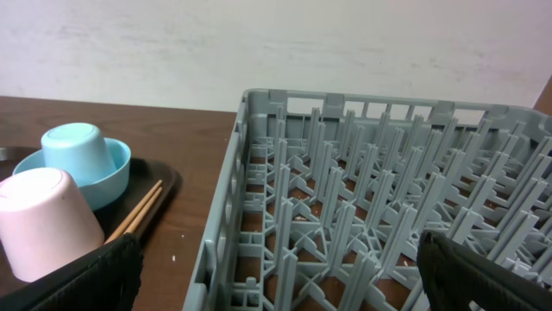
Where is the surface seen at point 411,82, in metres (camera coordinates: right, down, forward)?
(0.271, -0.140, 0.544)

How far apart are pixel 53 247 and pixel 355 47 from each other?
1.706 feet

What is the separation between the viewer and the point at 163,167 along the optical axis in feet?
1.313

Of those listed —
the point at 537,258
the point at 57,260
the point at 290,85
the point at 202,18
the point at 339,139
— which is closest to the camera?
the point at 57,260

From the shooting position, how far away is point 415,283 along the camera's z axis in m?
0.254

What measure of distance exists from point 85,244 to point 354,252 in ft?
0.853

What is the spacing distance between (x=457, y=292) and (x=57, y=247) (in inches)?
11.31

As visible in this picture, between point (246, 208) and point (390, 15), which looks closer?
point (246, 208)

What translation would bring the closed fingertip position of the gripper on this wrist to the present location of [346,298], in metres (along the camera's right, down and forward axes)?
(0.059, 0.081, 0.129)

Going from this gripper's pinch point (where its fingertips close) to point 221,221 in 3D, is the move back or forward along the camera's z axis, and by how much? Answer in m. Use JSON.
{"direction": "forward", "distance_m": 0.103}

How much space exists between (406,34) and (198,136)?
1.367 feet

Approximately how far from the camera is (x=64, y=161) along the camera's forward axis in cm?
29.3

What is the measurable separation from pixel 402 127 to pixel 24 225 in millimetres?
446

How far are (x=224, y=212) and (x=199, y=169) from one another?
0.213 m

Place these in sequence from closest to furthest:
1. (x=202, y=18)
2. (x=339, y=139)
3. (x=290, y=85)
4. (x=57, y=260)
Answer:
(x=57, y=260) < (x=339, y=139) < (x=202, y=18) < (x=290, y=85)

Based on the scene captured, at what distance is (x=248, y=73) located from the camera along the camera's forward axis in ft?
1.803

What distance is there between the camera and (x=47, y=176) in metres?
0.243

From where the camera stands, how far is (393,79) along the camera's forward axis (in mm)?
544

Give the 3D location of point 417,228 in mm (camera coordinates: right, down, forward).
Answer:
(155, 80, 299)

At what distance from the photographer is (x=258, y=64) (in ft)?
1.771

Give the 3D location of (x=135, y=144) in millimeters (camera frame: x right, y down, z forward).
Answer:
(-227, -16, 460)

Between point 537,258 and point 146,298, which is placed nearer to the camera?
point 146,298

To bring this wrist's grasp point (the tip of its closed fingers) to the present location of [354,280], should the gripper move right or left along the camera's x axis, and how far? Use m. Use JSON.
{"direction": "right", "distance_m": 0.061}

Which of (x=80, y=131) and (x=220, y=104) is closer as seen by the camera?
(x=80, y=131)

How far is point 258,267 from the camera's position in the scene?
27.0 cm

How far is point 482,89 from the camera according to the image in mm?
546

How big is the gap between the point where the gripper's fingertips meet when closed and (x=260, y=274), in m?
0.187
